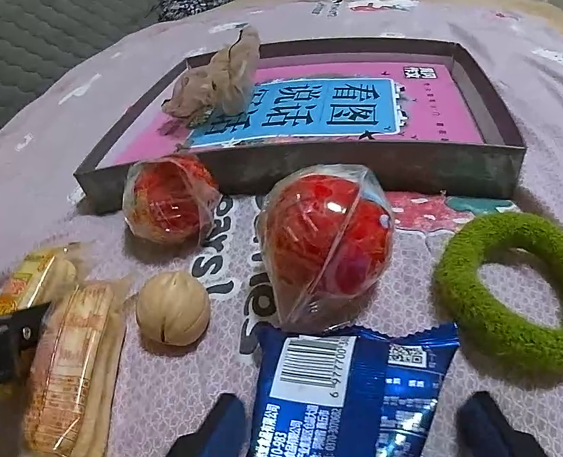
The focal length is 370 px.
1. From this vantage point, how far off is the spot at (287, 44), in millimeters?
379 mm or so.
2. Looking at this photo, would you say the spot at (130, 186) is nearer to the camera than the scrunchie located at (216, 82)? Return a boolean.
true
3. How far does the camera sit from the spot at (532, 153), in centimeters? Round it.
Around 21 cm.
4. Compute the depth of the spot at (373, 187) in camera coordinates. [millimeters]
The camera is 136 mm from the spot at (373, 187).
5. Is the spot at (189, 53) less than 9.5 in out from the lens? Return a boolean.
false
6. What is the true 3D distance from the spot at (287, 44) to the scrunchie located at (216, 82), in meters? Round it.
My estimate is 0.14 m.
